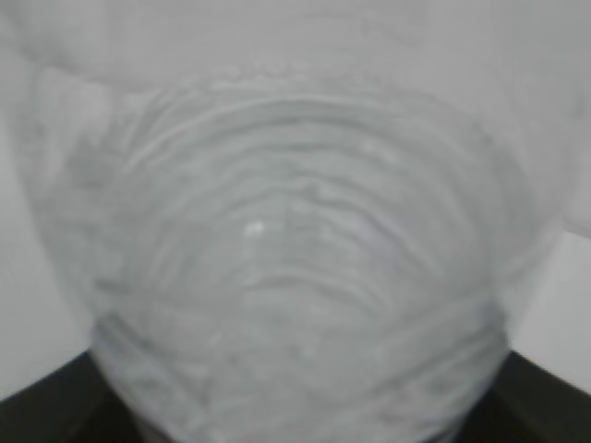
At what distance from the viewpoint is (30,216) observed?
353 mm

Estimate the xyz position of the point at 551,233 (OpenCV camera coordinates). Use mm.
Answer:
(214, 24, 384)

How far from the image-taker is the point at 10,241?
330mm

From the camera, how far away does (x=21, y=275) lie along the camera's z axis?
12.13 inches

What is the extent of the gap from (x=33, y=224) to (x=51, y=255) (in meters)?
0.042

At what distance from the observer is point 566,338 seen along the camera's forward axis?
1.006 feet

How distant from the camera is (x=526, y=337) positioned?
305 millimetres

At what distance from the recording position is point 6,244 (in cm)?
32.8

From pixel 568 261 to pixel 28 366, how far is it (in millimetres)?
386

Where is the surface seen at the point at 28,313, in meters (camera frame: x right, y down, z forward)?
(-0.169, 0.068, 0.286)

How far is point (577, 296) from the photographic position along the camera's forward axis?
33.6cm

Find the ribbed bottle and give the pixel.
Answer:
[295, 268]

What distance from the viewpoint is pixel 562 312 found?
1.061 feet

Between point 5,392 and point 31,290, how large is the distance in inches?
2.82
